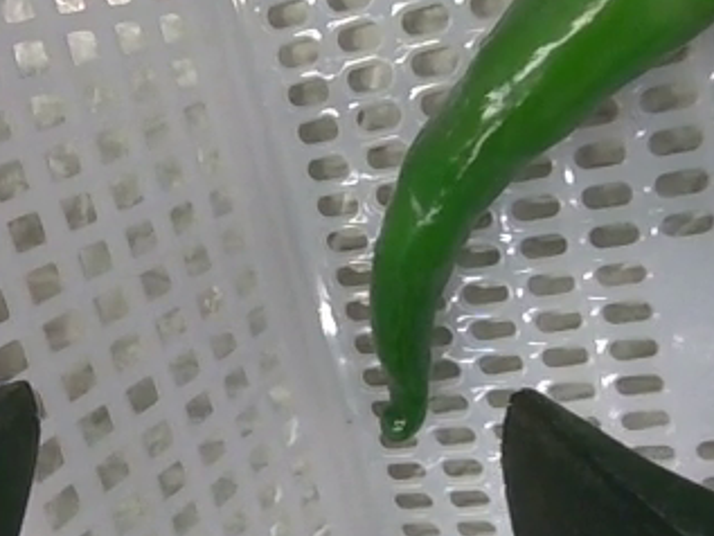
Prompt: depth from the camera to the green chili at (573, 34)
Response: 6.7 in.

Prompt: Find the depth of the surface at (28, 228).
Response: 6.5 in.

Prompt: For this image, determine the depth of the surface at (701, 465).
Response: 8.6 in.

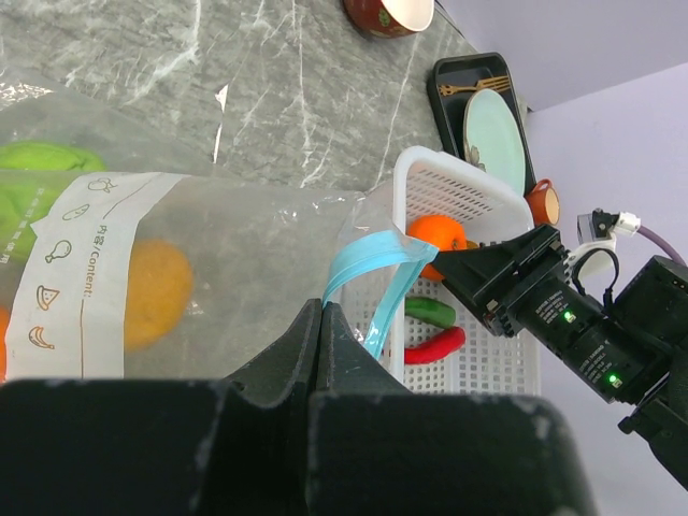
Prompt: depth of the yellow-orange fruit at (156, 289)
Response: 10.2 in.

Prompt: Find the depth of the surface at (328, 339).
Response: 4.2 in.

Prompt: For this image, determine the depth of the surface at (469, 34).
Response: 26.8 in.

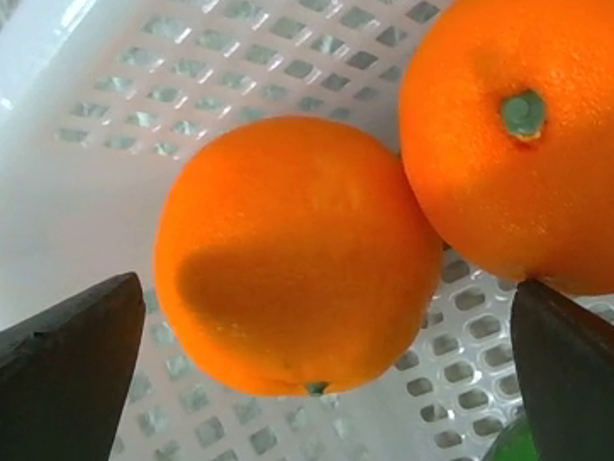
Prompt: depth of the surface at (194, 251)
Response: 6.1 in.

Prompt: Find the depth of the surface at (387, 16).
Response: 6.6 in.

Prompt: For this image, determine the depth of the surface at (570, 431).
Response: 4.2 in.

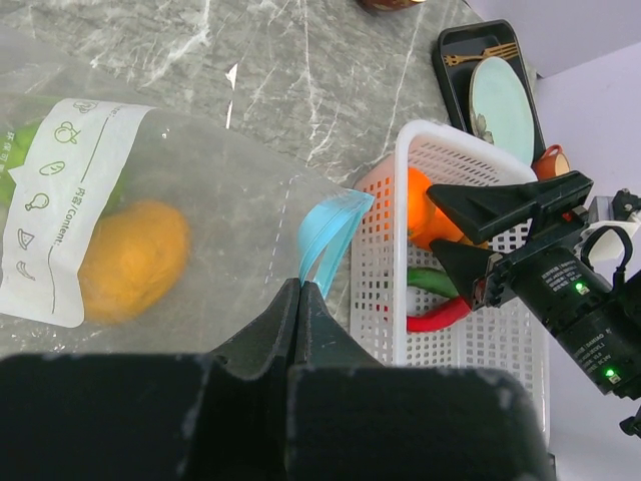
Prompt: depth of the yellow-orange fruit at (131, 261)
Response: 10.1 in.

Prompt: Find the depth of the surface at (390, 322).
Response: 12.7 in.

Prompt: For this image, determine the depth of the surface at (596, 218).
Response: 14.0 in.

